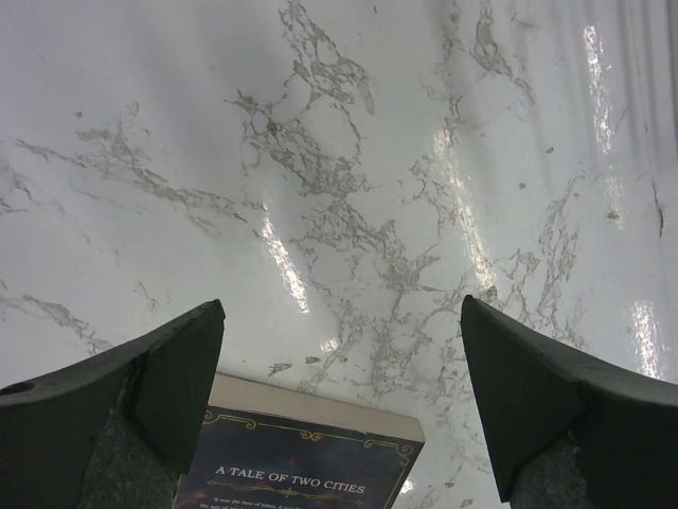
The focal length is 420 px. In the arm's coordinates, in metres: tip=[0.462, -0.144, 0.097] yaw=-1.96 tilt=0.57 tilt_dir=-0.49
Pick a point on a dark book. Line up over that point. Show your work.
Dark book: at (277, 448)
Spot straight below the gripper: (332, 244)
Gap right in the image ≈ -0.034 m
Gap up in the image ≈ -0.119 m
Image right, in the arm's axes = (cos(yaw), sin(yaw)) = (cos(-1.96), sin(-1.96)) = (-0.379, -0.925)
Image up, in the arm's axes = (-sin(yaw), cos(yaw)) = (0.925, -0.379)
Move = gap right × image right + gap up × image up = -0.034 × (-0.379, -0.925) + (-0.119) × (0.925, -0.379) = (-0.097, 0.077) m
New position = tip + move = (0.462, -0.144) + (-0.097, 0.077) = (0.365, -0.067) m
Distance to move = √((-0.097)² + 0.077²) = 0.124 m
Lined up to begin with (within 0.02 m)? 0.124 ≥ 0.02, so no
